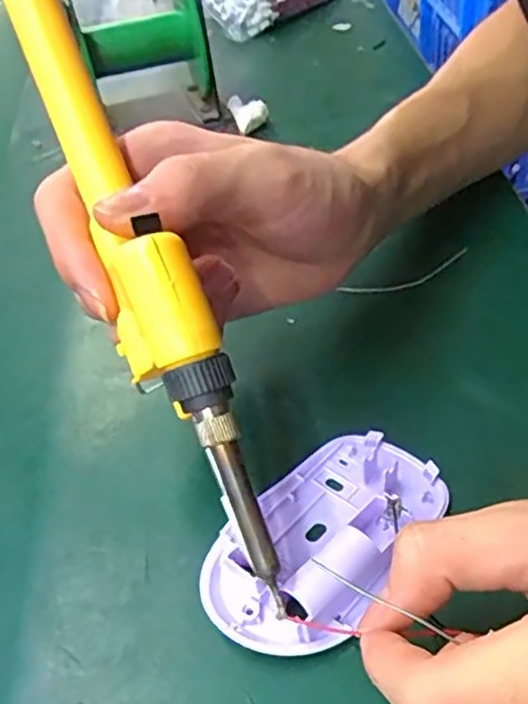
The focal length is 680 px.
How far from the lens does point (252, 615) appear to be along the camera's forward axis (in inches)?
8.32

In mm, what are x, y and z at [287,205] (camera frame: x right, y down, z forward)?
(8, -46, 231)

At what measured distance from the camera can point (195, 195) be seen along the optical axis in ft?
0.695

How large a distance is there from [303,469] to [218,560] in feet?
0.162

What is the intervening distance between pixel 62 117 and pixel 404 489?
0.168 metres

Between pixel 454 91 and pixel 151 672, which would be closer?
pixel 151 672

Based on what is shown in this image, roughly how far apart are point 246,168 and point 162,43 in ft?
0.881

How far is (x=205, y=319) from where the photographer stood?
0.633 feet

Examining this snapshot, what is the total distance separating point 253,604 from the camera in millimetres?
214

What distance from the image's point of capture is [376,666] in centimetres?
16.2

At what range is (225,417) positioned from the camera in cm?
19.4

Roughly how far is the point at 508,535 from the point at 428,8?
61.2cm

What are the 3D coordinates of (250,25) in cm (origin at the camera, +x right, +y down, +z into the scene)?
(-0.8, -25.1, 57.9)

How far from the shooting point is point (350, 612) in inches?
8.32

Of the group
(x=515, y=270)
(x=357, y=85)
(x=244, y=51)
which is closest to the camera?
(x=515, y=270)

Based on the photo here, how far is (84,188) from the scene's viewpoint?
0.739 feet

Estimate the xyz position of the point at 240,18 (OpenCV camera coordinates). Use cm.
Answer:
(-1.6, -25.5, 57.6)

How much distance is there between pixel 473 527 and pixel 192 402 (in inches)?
3.40

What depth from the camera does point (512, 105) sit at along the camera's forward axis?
0.367 metres

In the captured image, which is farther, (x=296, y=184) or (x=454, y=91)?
(x=454, y=91)

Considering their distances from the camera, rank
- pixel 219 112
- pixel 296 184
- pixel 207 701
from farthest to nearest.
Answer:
pixel 219 112 → pixel 296 184 → pixel 207 701

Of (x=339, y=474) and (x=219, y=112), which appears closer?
(x=339, y=474)

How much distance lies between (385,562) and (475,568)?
4.5cm
